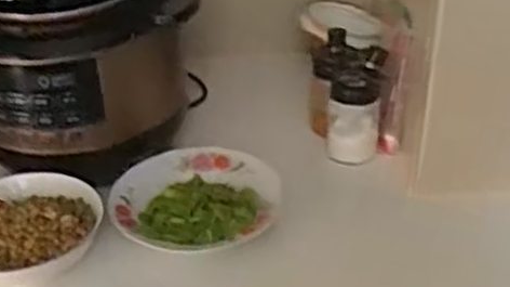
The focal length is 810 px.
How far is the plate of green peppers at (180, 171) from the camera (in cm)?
94.3
